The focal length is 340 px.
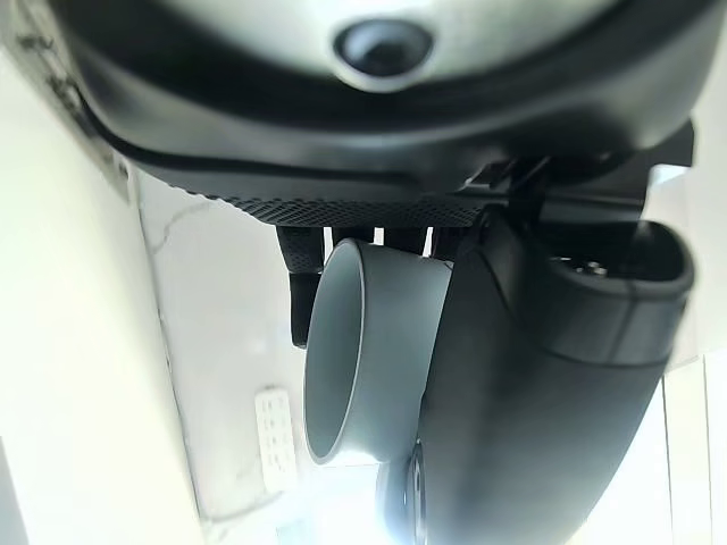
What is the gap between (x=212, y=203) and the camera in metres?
0.677

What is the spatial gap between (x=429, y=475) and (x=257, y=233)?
70.8 centimetres

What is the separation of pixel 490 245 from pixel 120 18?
0.062 m

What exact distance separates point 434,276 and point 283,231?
69 millimetres

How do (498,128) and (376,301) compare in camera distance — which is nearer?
(498,128)

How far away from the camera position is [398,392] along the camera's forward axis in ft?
0.318

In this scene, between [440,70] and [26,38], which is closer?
[440,70]

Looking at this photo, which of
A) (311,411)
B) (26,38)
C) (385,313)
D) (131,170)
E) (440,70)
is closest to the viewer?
(440,70)

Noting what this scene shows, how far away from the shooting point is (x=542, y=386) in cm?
6.1

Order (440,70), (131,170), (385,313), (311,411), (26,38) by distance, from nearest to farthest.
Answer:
1. (440,70)
2. (385,313)
3. (311,411)
4. (26,38)
5. (131,170)

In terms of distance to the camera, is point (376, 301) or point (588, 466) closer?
point (588, 466)

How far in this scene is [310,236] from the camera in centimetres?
14.4

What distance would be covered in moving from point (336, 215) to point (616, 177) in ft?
0.226

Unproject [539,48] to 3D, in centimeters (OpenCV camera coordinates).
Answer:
(2.0, -3.1, 4.5)

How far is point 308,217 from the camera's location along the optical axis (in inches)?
4.08

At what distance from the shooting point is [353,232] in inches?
5.17

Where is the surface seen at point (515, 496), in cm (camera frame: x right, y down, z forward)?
(2.7, 4.3, 7.0)

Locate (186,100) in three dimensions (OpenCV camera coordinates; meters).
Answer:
(-0.028, -0.027, 0.050)

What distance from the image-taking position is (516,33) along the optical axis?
0.143 feet

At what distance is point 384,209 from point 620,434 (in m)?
0.072

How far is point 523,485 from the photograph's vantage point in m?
0.069

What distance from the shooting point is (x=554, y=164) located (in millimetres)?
57

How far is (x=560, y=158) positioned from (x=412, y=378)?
0.214ft
